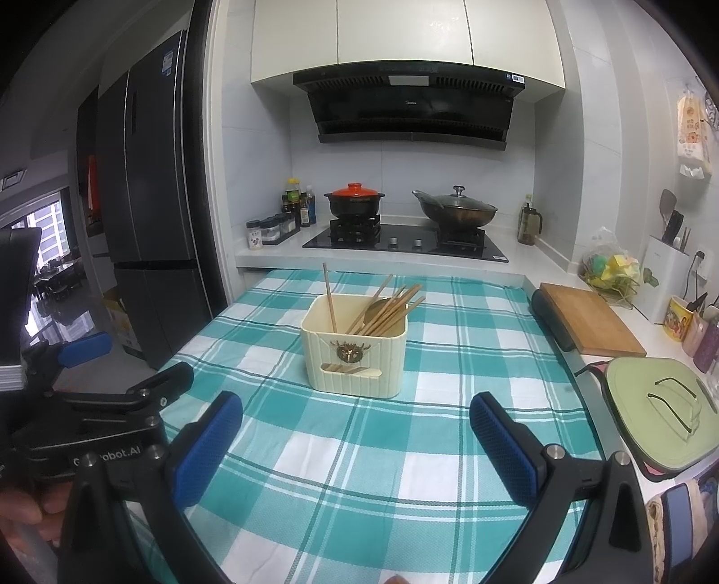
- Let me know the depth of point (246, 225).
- ~39.8 inches
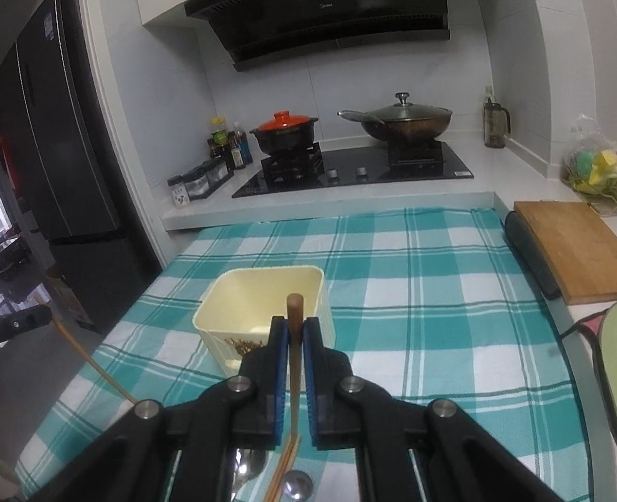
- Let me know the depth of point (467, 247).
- ~22.5 inches
